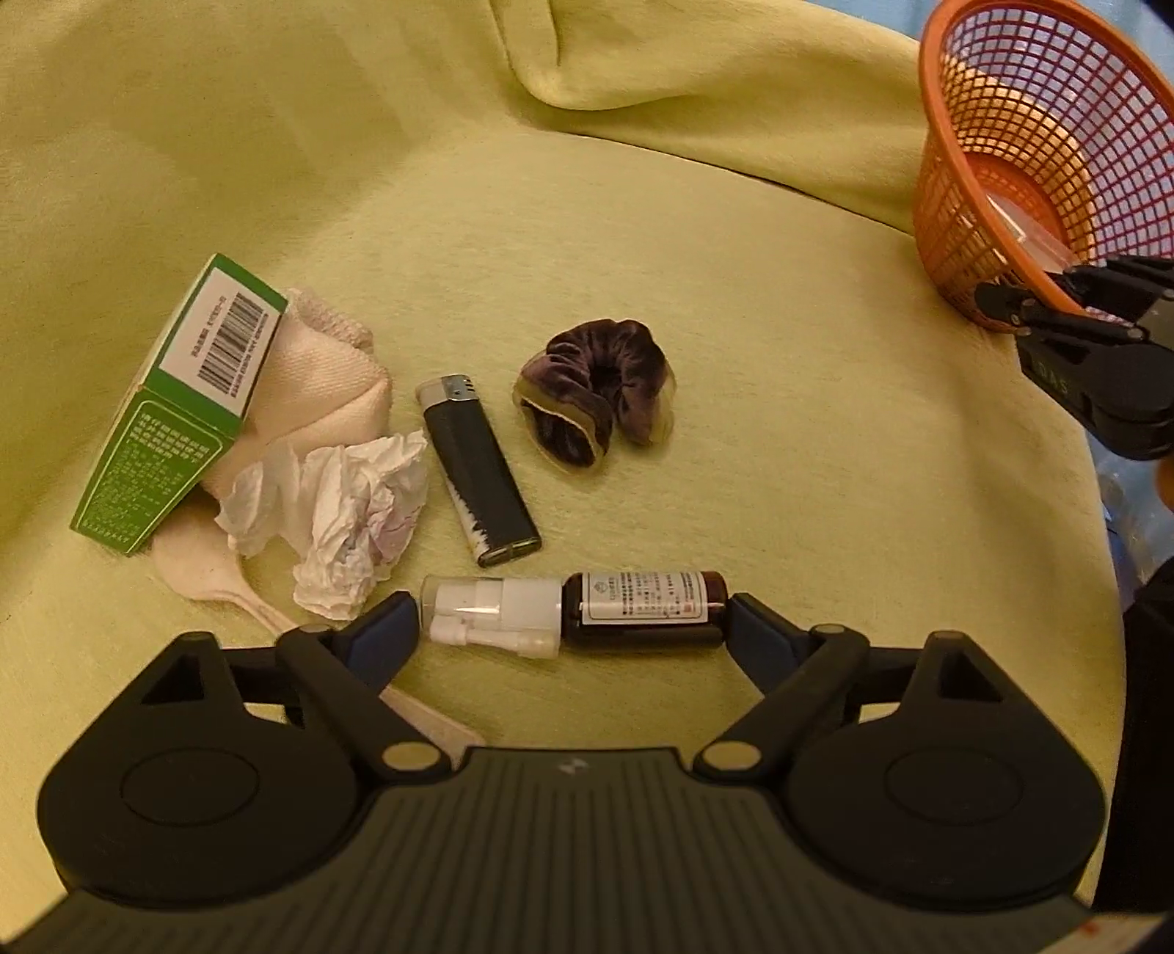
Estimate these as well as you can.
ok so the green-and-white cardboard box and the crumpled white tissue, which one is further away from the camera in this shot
I think the crumpled white tissue.
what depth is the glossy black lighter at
Roughly 18.2 cm.
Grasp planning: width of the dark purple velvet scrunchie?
Somewhere near 5.4 cm.
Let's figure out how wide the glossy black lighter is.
About 2.1 cm.
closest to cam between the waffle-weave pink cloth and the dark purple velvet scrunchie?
The waffle-weave pink cloth is nearer.
